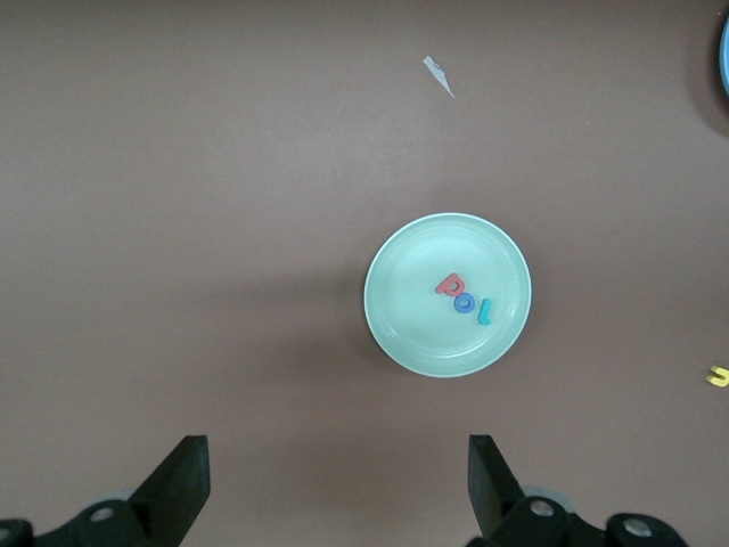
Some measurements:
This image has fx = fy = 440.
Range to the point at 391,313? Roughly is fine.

0.53 m

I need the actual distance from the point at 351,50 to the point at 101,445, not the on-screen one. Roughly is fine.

0.57 m

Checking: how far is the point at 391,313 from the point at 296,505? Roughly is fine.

0.29 m

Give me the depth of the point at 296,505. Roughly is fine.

0.58 m

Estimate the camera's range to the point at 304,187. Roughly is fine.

0.52 m

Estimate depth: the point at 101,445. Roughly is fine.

0.56 m

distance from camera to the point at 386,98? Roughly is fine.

0.50 m

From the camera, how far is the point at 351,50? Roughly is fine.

0.49 m

